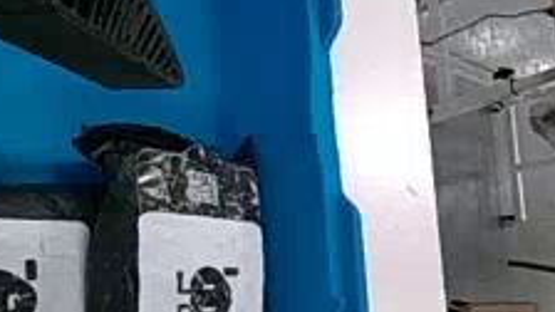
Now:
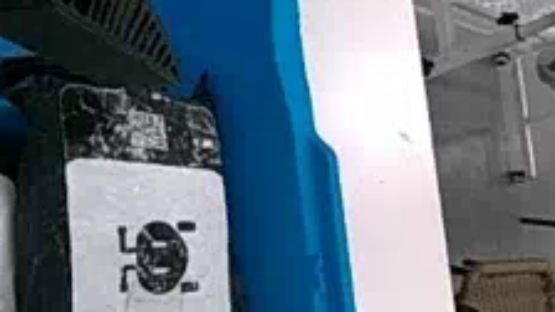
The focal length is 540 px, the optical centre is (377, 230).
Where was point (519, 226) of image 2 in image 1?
[507, 269]
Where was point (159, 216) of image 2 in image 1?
[210, 262]
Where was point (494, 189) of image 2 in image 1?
[484, 232]
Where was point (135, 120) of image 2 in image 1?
[193, 179]
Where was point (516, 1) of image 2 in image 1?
[512, 52]
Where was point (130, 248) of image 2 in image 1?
[185, 290]
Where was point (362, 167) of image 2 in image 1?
[373, 216]
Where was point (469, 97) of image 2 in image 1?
[465, 142]
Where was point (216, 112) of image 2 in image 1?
[258, 171]
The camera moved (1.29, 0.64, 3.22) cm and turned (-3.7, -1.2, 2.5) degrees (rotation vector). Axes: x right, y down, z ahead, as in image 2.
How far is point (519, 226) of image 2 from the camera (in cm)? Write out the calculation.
In image 1: (507, 269)
Lens distortion: small
With the camera's turn undone = (507, 269) rotated by (3.7, 1.2, -2.5) degrees = (520, 228)
Parallax in y = 228 − 226 = 2 px, too small to triangulate
Depth ≈ 212.2 cm
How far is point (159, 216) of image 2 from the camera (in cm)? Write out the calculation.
In image 1: (210, 262)
Lens distortion: small
With the camera's turn undone = (210, 262) rotated by (3.7, 1.2, -2.5) degrees = (223, 234)
Parallax in x = 223 − 159 = 64 px
Pixels from centre = 223 − 377 = -154 px
Depth = (focal length × move right − pixels from centre × move ahead) / parallax = (540 × 1.29 − (-154) × 3.22) / 64 = (696.6 − (-495.88)) / 64 = 1192.48 / 64 = 18.6 cm
